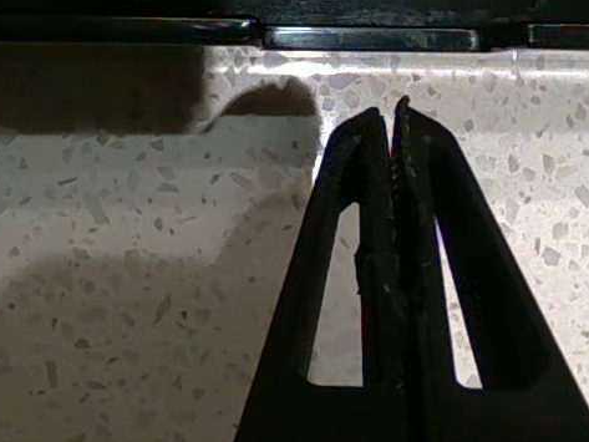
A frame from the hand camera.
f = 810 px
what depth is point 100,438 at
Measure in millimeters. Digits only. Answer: 189
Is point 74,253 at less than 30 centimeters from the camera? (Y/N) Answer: Y.
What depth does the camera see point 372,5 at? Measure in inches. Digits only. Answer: 6.7
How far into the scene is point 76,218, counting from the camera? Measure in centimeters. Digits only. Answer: 18.2
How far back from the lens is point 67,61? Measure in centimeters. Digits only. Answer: 17.8
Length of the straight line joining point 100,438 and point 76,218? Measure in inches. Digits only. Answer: 2.0
